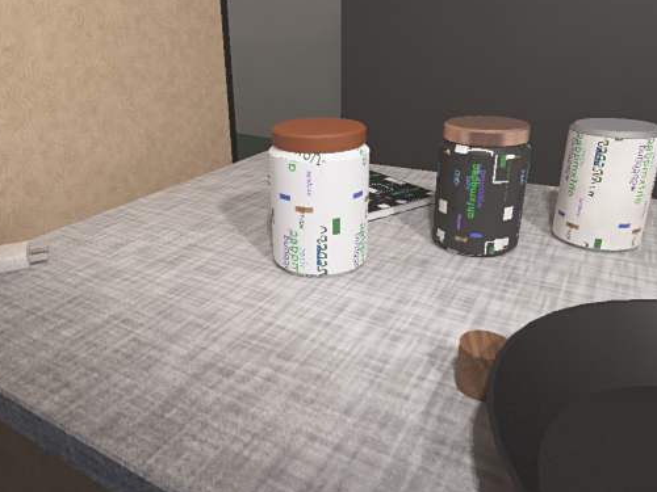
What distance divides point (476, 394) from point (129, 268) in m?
0.311

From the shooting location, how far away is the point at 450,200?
466 millimetres

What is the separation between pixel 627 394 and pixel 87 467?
30.2 centimetres

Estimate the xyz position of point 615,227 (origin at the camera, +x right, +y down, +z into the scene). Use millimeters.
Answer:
(252, -17, 473)

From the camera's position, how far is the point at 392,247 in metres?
0.499

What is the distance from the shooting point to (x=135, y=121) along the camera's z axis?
0.711m

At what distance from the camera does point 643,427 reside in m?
0.282

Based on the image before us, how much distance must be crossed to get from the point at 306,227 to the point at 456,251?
0.148m

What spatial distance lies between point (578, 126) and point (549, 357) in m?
0.262

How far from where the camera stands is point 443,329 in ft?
1.215

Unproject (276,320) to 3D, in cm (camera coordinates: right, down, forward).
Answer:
(-3.8, 5.5, 37.9)

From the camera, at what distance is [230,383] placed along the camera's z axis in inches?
12.39

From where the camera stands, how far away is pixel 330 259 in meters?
0.429

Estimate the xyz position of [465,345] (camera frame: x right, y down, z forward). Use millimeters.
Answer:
(78, 57, 303)

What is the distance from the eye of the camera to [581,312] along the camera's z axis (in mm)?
311

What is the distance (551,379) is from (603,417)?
3.1 centimetres

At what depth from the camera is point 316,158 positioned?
1.299 ft

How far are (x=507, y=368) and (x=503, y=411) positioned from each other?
2.9cm
